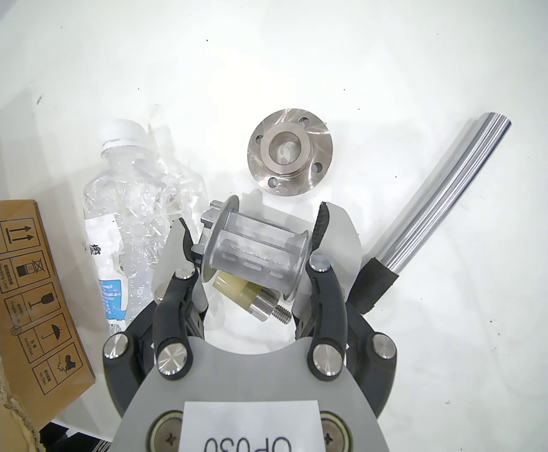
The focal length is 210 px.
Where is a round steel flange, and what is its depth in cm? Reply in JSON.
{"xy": [290, 150], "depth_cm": 12.4}
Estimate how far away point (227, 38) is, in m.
0.140
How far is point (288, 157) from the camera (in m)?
0.127
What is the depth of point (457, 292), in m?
0.123
